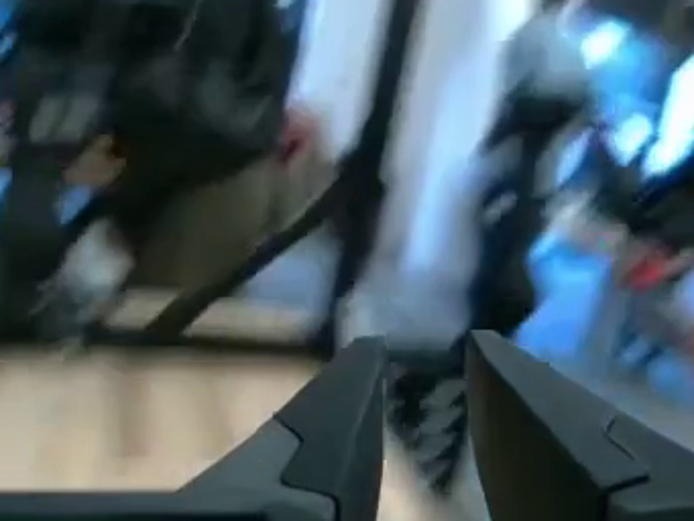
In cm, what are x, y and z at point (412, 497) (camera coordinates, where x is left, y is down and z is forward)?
(-6.0, 21.8, 60.8)

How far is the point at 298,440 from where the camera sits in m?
0.069

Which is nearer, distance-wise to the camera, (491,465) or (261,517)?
(261,517)

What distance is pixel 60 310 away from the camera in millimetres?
747

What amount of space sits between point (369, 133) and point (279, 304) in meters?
0.297

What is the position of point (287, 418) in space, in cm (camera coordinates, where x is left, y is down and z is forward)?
(0.7, 1.8, 7.4)

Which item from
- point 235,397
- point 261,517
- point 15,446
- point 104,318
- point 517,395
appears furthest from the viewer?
point 104,318

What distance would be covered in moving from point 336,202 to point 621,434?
75.2 centimetres

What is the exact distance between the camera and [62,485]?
0.520 metres

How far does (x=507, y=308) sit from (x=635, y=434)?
0.862m

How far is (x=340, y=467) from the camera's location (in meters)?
0.063

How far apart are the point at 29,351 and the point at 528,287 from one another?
628 mm

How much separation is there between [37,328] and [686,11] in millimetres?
4040

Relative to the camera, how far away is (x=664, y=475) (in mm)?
60

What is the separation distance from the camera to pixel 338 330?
0.832 m

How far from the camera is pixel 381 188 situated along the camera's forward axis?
81.9 cm

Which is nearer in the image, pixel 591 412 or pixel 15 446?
pixel 591 412

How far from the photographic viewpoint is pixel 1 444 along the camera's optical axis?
55.3 centimetres

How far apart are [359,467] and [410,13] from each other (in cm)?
77.6

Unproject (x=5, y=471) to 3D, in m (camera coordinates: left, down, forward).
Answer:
(0.268, 0.165, 0.522)

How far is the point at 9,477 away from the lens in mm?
515

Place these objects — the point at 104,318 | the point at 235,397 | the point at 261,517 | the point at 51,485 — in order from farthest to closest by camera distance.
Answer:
1. the point at 104,318
2. the point at 235,397
3. the point at 51,485
4. the point at 261,517

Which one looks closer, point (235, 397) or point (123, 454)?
point (123, 454)
